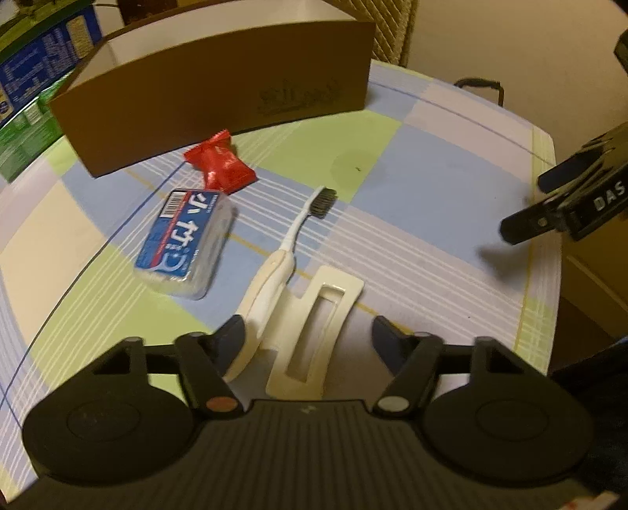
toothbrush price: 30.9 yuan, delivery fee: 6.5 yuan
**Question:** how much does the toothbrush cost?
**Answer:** the toothbrush costs 30.9 yuan.

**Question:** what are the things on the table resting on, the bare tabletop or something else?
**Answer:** on a checked tablecloth

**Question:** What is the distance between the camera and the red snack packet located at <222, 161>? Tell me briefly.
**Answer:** Measured from the camera, the red snack packet located at <222, 161> is 246mm away.

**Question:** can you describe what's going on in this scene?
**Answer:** a black gripper is reaching over a table covered with a pastel checked cloth. a toothbrush with dark bristles, a cream plastic piece, a small pack with a blue label and a shiny red wrapper are laid out in front of a brown box. another robot part marked das shows at the right edge.

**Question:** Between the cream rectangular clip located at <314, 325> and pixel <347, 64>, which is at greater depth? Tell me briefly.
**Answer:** For the cream rectangular clip located at <314, 325> versus pixel <347, 64>, the deeper object is pixel <347, 64>.

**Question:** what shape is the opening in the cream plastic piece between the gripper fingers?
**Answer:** a long rectangle

